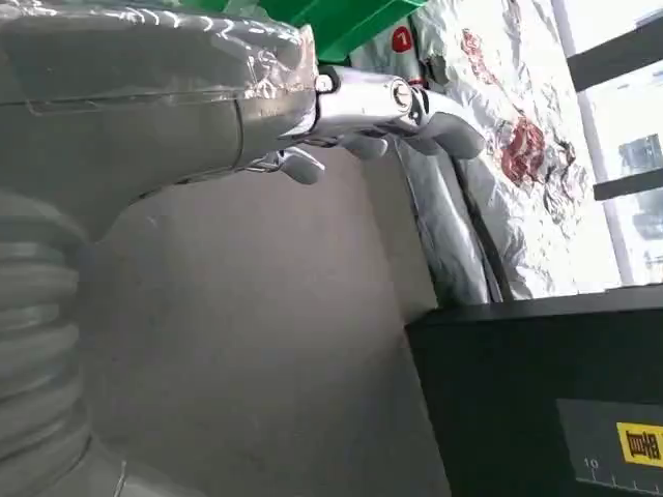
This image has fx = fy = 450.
Between the spot at pixel (580,152) and the spot at pixel (551,417), the one closer to the camera is the spot at pixel (551,417).
The estimated depth of the spot at pixel (118,241) from the camera is 172mm.
The camera depth at the spot at pixel (471,75) is 312mm.
Comparing how far the spot at pixel (205,459) and the spot at pixel (573,354) are from the camera, the farther is the spot at pixel (573,354).
The 3D distance between the spot at pixel (551,417) and the spot at pixel (580,152) comes to 270mm.
